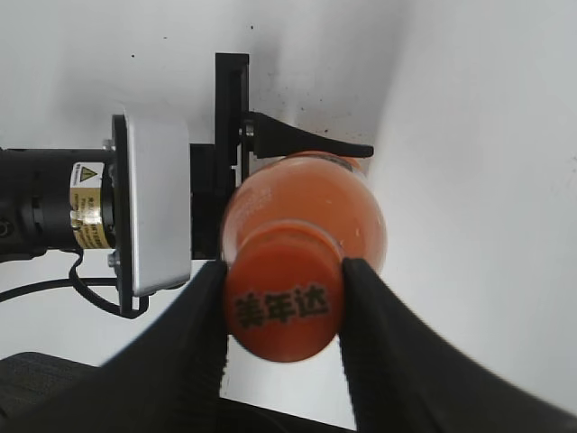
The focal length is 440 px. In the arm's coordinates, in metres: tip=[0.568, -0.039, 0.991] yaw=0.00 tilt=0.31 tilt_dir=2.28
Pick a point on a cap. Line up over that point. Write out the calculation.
Cap: pixel (284, 302)
Spot straight below the gripper: (286, 292)
Error right in the picture ~ 0.004 m
Error up in the picture ~ 0.008 m (measured parallel to the ground, though from here the point appears below the landing spot)
Picture right, in the arm's axes = (cos(yaw), sin(yaw)) = (cos(0.00), sin(0.00)) = (1.000, 0.000)
Picture up, in the arm's axes = (-sin(yaw), cos(yaw)) = (0.000, 1.000)
Move = error right * picture right + error up * picture up = 0.004 * (1.000, 0.000) + 0.008 * (0.000, 1.000) = (0.004, 0.008) m
Target = tip + move = (0.568, -0.039) + (0.004, 0.008) = (0.572, -0.031) m
Length of the move = sqrt(0.004**2 + 0.008**2) = 0.009 m
Lined up before the move (within 0.02 m)? 0.009 < 0.02, so yes
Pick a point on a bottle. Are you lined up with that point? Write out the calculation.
Bottle: pixel (352, 217)
Spot straight below the gripper: (286, 292)
Error right in the picture ~ 0.016 m
Error up in the picture ~ 0.017 m
Picture right, in the arm's axes = (cos(yaw), sin(yaw)) = (cos(0.00), sin(0.00)) = (1.000, 0.000)
Picture up, in the arm's axes = (-sin(yaw), cos(yaw)) = (0.000, 1.000)
Move = error right * picture right + error up * picture up = 0.016 * (1.000, 0.000) + 0.017 * (0.000, 1.000) = (0.016, 0.017) m
Target = tip + move = (0.568, -0.039) + (0.016, 0.017) = (0.584, -0.022) m
Length of the move = sqrt(0.016**2 + 0.017**2) = 0.023 m
Lined up (within 0.02 m)? 0.023 >= 0.02, so no
